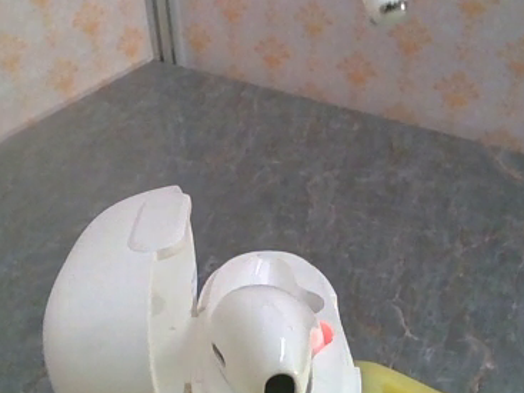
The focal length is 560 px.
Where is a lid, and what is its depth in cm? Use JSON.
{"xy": [120, 305], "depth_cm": 5.9}
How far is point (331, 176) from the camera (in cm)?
64.7
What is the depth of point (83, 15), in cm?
80.0
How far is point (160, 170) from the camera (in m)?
0.661
